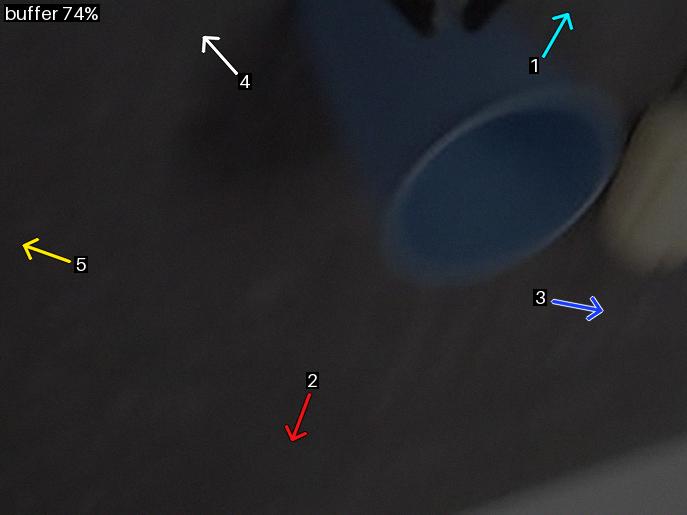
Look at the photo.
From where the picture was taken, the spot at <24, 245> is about 44.5 centimetres away.
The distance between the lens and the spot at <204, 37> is 40.4 centimetres.
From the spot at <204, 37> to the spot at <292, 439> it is 29.3 centimetres.
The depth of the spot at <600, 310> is 68.2 centimetres.
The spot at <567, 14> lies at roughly 47.2 centimetres from the camera.
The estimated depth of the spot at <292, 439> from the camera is 63.8 centimetres.
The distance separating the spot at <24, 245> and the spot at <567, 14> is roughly 23.3 centimetres.
